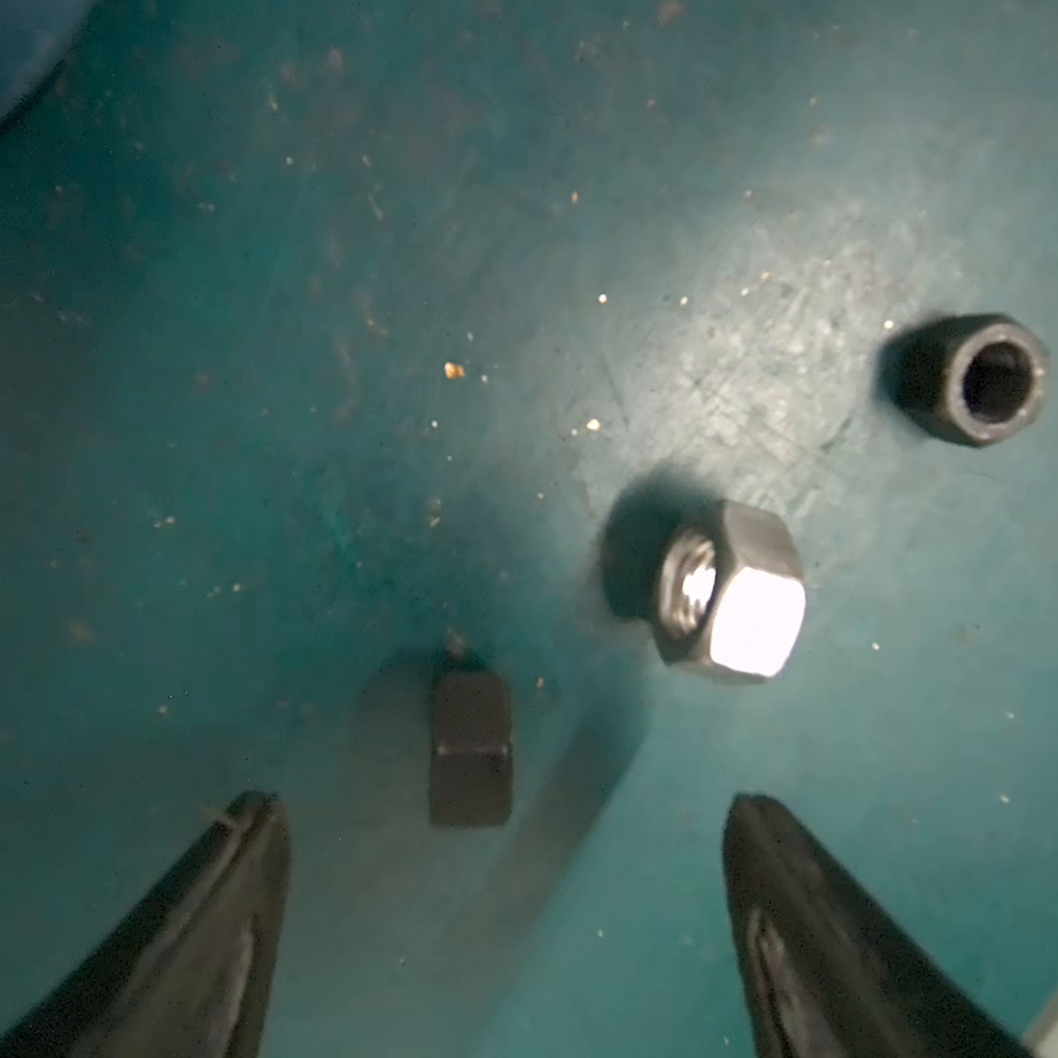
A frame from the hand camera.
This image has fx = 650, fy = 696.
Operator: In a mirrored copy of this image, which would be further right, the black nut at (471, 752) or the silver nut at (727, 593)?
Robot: the black nut
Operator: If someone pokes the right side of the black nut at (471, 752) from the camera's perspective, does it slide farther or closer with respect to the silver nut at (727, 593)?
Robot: farther
